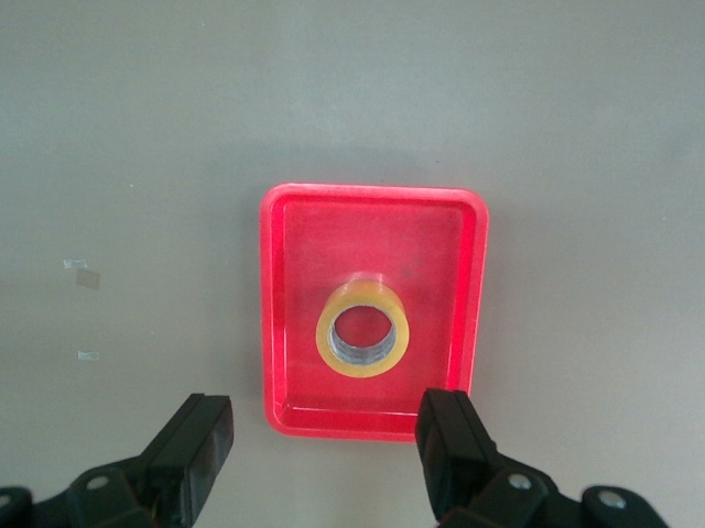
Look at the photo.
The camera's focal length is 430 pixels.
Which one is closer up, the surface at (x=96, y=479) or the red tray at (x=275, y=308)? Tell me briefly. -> That would be the surface at (x=96, y=479).
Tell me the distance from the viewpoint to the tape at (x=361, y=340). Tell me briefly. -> It's 56.3 cm away.
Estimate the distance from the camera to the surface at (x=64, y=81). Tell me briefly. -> Approximately 50.3 cm.
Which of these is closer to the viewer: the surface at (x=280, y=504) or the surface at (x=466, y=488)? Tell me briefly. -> Should be the surface at (x=466, y=488).
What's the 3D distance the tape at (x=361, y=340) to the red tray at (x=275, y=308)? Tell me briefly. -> I get 12.0 cm.
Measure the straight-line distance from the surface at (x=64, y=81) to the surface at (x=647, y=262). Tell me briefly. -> Somewhere around 73.9 cm.
